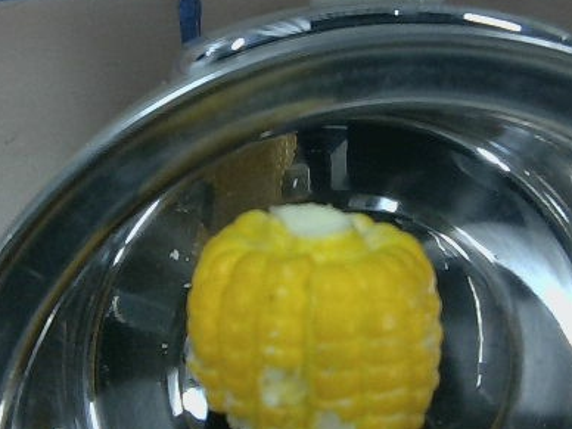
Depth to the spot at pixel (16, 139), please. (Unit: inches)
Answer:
10.8 in
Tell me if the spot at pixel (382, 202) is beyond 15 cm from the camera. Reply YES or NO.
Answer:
YES
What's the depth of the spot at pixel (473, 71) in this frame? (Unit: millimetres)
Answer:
157 mm
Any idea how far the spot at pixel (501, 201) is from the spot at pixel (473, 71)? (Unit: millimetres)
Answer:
93 mm
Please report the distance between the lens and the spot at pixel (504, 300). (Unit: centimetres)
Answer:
26.2 cm
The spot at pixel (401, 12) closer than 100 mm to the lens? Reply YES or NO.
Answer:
NO
